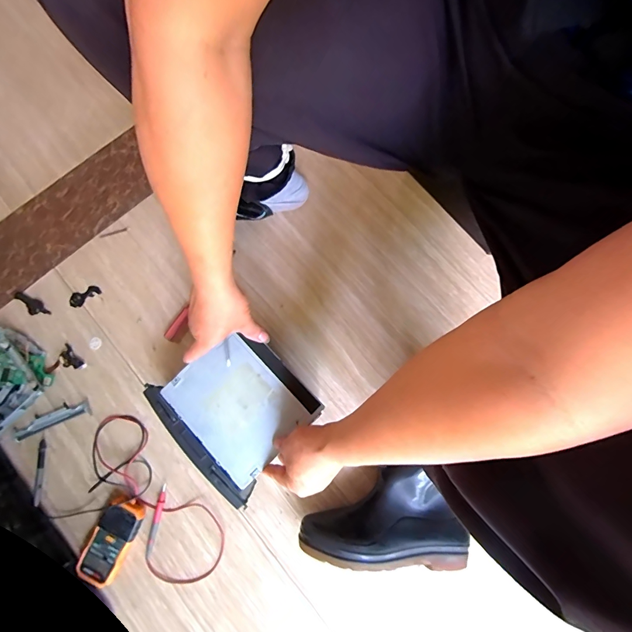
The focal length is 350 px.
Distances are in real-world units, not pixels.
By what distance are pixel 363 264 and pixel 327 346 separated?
0.166 meters

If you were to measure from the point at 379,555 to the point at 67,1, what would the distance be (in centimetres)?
64.5

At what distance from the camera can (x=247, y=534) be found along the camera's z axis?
576 mm

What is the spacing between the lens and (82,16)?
0.815 feet

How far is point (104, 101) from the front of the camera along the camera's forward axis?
2.408 ft

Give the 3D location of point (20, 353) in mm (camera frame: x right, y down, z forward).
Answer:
(-504, 64, 605)

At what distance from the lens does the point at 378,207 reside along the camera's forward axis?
683mm

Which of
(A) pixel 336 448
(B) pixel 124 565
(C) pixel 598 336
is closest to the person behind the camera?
(C) pixel 598 336

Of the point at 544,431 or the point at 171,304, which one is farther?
the point at 171,304

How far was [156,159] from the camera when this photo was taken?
0.893 feet

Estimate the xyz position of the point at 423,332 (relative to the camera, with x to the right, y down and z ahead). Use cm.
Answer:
(19.3, 3.0, 63.9)

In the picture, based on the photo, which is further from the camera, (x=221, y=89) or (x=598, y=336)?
(x=221, y=89)

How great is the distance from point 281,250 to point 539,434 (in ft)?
1.797

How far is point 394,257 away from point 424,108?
33.0 centimetres

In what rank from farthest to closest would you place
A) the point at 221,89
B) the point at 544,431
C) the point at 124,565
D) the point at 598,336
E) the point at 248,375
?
the point at 124,565 > the point at 248,375 > the point at 221,89 > the point at 544,431 > the point at 598,336

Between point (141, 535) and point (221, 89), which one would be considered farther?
point (141, 535)

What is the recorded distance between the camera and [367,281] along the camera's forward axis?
65.0 centimetres

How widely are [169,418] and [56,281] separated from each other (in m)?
0.385

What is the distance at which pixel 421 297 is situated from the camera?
0.650 m

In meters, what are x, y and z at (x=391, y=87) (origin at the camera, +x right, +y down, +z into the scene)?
(0.072, -0.219, 0.340)

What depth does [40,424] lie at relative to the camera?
0.599 metres

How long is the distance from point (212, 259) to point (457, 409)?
10.58 inches

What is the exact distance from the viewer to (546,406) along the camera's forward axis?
17.9 centimetres
